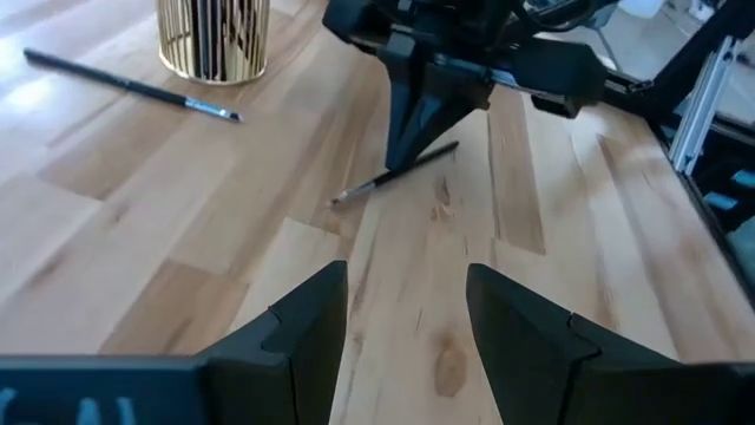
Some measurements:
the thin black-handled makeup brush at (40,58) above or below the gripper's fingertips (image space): above
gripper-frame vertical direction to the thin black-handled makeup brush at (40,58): up
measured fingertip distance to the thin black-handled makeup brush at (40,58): 0.301 m
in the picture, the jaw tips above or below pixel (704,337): above
